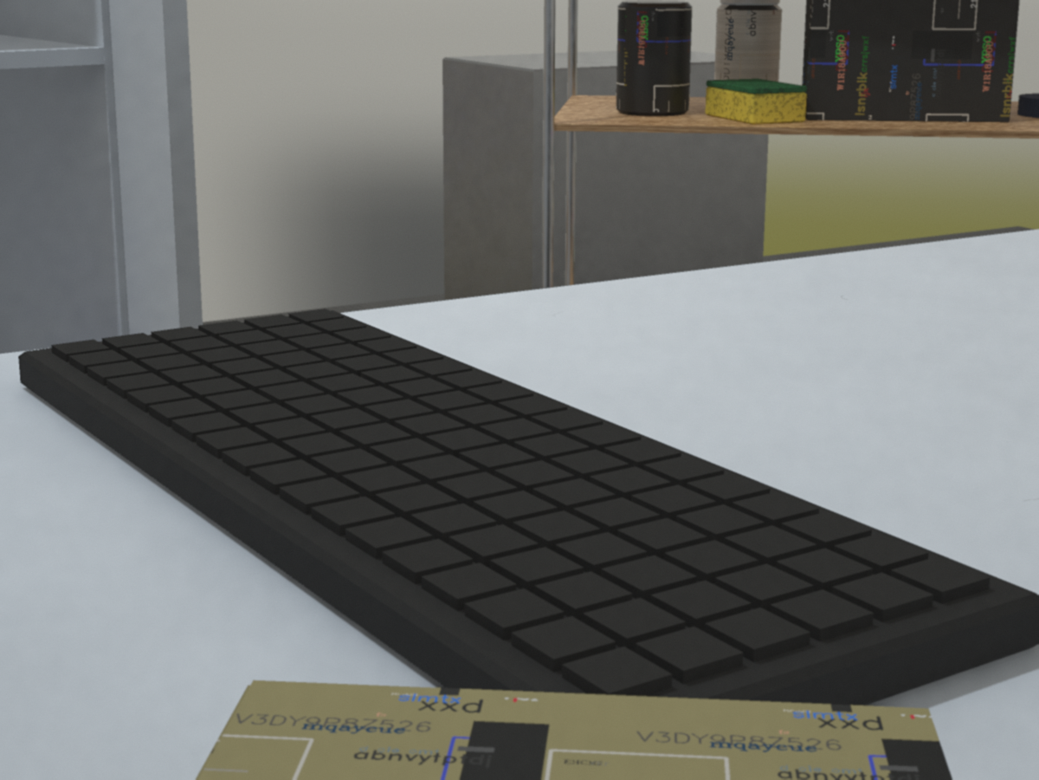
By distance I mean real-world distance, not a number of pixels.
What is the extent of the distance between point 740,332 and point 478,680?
369 millimetres

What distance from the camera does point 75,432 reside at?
549 millimetres

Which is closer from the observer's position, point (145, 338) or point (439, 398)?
point (439, 398)

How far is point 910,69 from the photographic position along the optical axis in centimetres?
158.4

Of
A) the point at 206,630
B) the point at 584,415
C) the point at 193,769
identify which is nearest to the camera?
the point at 193,769

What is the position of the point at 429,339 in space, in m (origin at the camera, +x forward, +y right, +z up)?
(0.677, -0.037, 0.021)

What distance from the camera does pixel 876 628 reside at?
361 mm

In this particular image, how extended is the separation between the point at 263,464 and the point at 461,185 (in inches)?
107.10

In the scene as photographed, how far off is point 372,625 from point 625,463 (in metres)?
0.108

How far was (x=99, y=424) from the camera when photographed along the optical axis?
0.533 metres

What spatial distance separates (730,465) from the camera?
51.7 centimetres

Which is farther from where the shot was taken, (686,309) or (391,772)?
(686,309)

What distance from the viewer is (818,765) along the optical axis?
0.857ft

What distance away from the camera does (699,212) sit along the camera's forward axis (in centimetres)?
312.6

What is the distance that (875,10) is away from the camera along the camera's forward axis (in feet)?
5.154

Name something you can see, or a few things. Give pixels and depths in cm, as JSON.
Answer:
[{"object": "keyboard", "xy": [522, 523], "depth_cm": 41.7}]

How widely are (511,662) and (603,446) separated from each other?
14.6 cm

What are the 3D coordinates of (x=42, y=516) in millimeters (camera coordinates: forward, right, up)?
(470, -137, -36)
